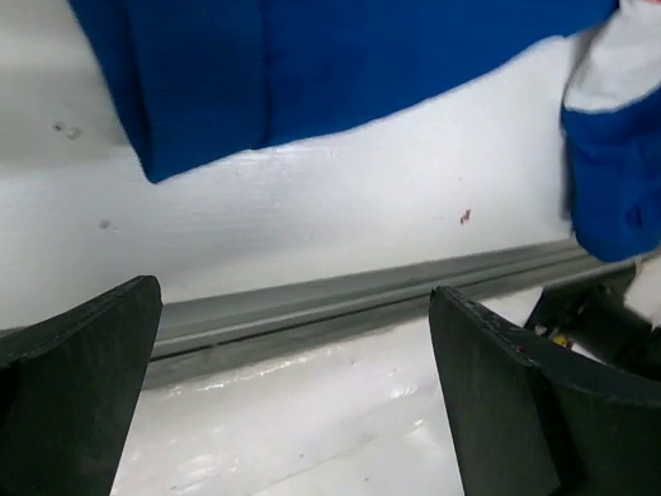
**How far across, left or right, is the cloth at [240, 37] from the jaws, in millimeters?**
17 left

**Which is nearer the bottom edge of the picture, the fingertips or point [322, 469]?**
point [322, 469]

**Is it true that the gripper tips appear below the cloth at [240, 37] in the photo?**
yes

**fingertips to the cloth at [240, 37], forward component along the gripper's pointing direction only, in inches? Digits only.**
2.5

